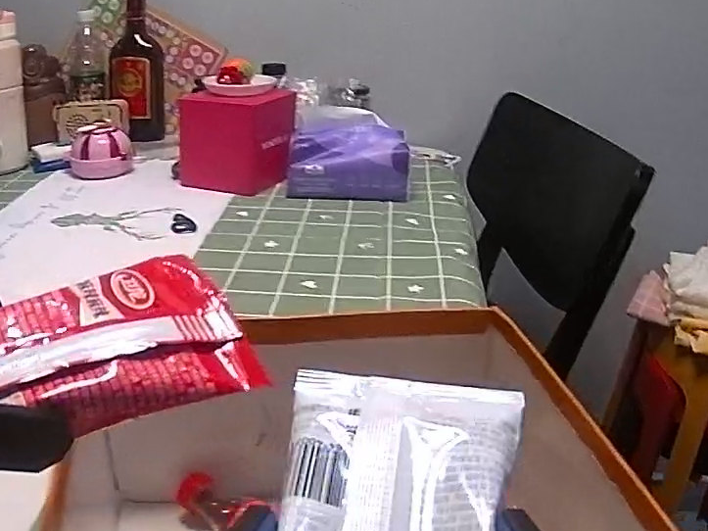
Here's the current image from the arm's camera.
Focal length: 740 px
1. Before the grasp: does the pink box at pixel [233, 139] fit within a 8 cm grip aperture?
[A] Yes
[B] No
[B]
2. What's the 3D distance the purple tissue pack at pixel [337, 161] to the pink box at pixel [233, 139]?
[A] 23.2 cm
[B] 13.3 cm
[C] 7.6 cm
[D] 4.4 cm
[B]
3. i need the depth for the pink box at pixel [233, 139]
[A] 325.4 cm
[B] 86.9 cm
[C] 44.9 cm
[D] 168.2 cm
[B]
